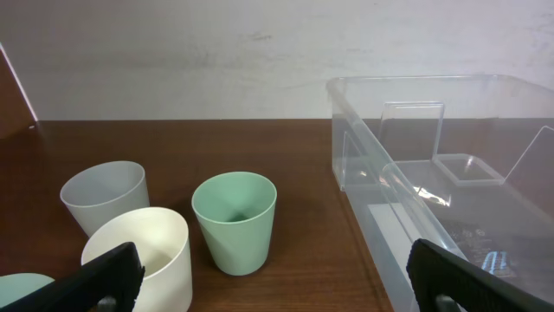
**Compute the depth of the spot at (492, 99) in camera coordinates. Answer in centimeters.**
42.4 centimetres

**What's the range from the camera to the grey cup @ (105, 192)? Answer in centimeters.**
31.8 centimetres

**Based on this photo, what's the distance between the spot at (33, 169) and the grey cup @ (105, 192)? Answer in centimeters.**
25.3 centimetres

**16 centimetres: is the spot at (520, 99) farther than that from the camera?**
yes

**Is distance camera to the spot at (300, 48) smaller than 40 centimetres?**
no

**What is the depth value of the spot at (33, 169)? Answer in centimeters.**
46.0 centimetres

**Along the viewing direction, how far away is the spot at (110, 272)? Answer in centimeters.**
7.8 centimetres

